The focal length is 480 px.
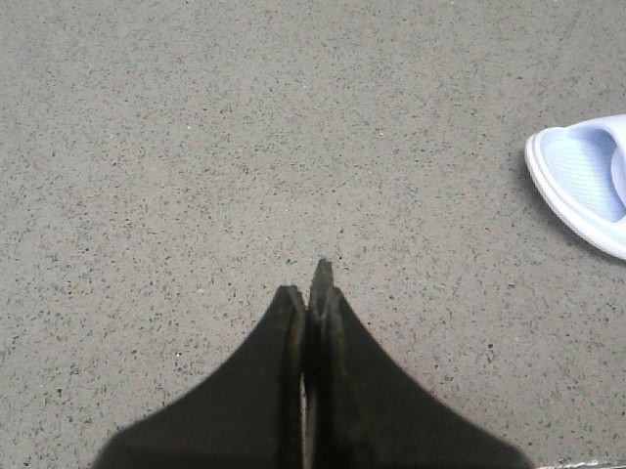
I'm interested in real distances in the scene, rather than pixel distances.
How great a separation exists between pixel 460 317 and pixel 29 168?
31.9 centimetres

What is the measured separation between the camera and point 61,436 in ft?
0.837

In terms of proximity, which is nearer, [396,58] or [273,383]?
[273,383]

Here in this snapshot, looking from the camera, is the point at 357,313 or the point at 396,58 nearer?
the point at 357,313

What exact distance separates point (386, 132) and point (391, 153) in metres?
0.021

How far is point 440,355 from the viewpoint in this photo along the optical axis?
0.272 meters

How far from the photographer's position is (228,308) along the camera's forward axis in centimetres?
29.1

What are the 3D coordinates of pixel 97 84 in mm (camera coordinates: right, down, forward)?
(-182, -108, 405)

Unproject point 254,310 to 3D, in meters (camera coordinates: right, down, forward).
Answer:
(-0.036, 0.059, 0.290)

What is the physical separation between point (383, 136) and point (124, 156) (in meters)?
0.195

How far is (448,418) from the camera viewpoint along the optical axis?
0.219ft

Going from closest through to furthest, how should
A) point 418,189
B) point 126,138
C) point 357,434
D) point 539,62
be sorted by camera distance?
point 357,434, point 418,189, point 126,138, point 539,62

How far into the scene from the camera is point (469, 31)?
427 mm

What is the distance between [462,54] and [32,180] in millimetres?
354

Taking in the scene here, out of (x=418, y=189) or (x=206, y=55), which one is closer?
(x=418, y=189)

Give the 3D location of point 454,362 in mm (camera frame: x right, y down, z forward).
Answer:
(78, 84, 269)

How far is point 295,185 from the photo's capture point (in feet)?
1.115

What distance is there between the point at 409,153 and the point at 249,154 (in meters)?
0.118

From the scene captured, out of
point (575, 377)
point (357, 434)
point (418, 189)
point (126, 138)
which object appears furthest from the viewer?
point (126, 138)

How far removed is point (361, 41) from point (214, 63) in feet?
0.425

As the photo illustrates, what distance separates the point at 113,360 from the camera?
0.277 metres

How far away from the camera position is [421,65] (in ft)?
1.325

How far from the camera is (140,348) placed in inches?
11.01
